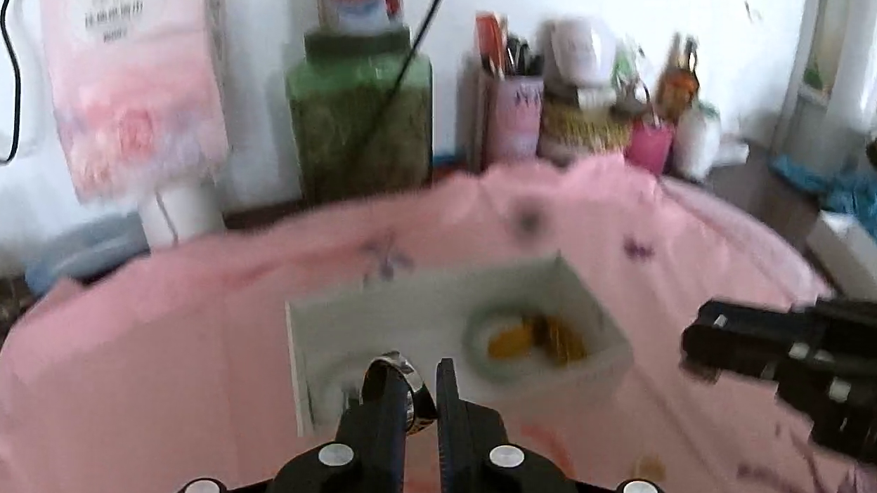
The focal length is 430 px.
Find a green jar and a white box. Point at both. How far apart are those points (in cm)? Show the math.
Green jar: pixel (343, 81), depth ≈ 29.9 cm
White box: pixel (421, 316), depth ≈ 28.1 cm
Difference in the image plane ≈ 18.0 cm
Depth difference = 29.9 - 28.1 = 1.8 cm
Straight-line distance = √(difference in the image plane² + depth difference²) = √(18.0² + 1.8²) = 18.1 cm
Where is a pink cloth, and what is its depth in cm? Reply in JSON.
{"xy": [152, 379], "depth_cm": 24.5}
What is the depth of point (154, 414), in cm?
22.5
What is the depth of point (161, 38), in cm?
21.4
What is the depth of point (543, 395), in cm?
21.2
